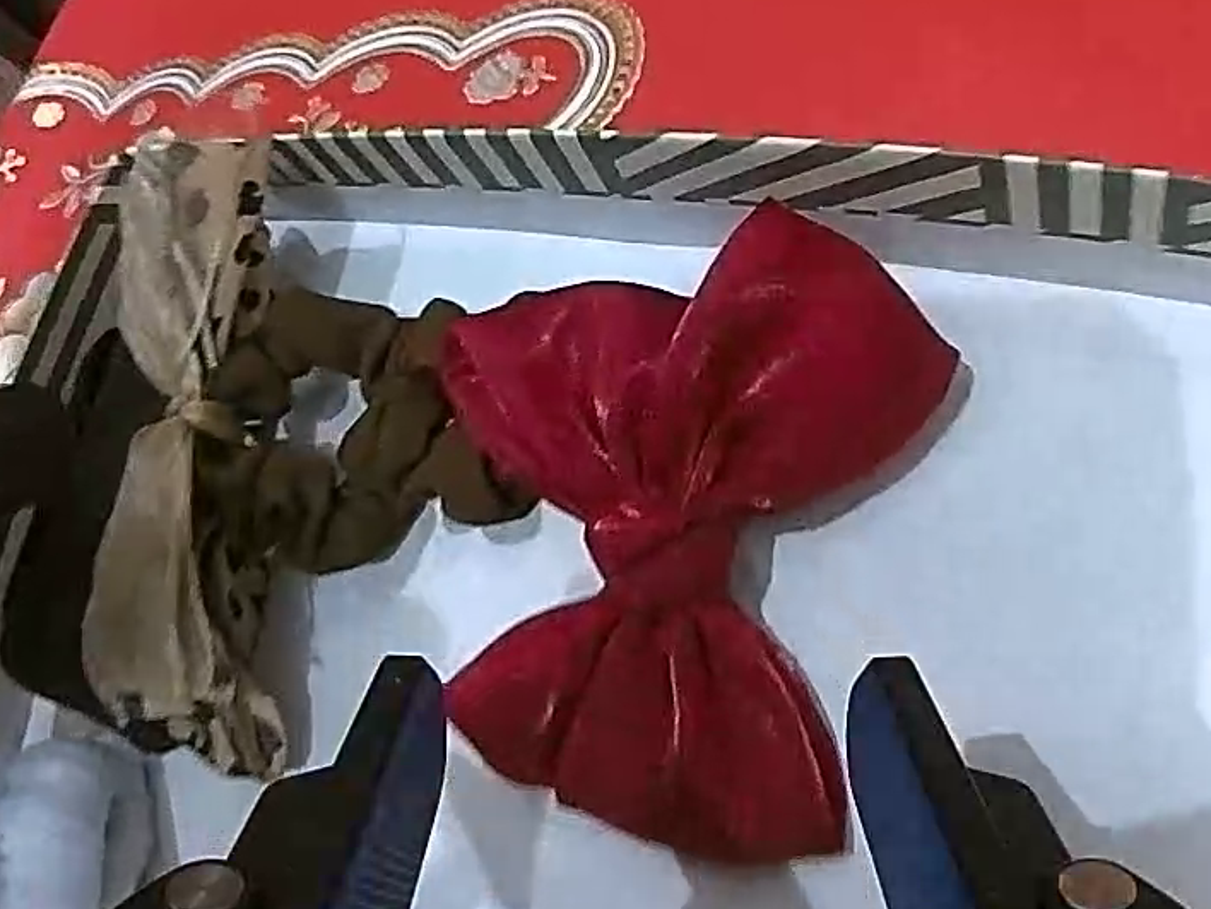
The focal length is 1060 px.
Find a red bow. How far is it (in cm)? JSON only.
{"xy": [671, 420], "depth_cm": 17.6}
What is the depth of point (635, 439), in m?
0.176
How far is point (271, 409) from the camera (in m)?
0.203
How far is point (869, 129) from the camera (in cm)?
21.1
